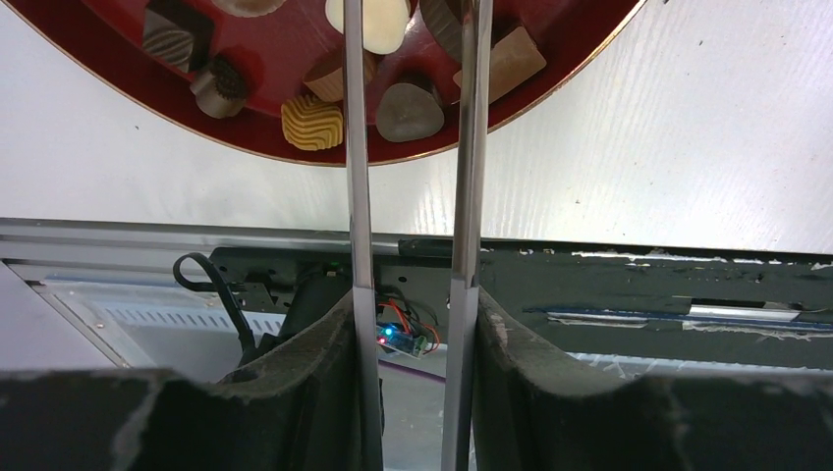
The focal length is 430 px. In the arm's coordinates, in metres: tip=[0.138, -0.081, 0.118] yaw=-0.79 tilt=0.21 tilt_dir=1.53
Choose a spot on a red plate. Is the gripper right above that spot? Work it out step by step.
Red plate: at (273, 44)
Spot straight below the gripper: (447, 133)
Gap right in the image ≈ -0.087 m
Gap up in the image ≈ 0.046 m
Image right, in the arm's axes = (cos(yaw), sin(yaw)) = (cos(-0.79), sin(-0.79)) = (0.704, -0.710)
Image up, in the arm's axes = (-sin(yaw), cos(yaw)) = (0.710, 0.704)
Move = gap right × image right + gap up × image up = -0.087 × (0.704, -0.710) + 0.046 × (0.710, 0.704) = (-0.029, 0.094) m
Goal = tip + move = (0.138, -0.081) + (-0.029, 0.094) = (0.109, 0.013) m
Distance to move = √((-0.029)² + 0.094²) = 0.098 m
Lined up (within 0.02 m)? 0.098 ≥ 0.02, so no
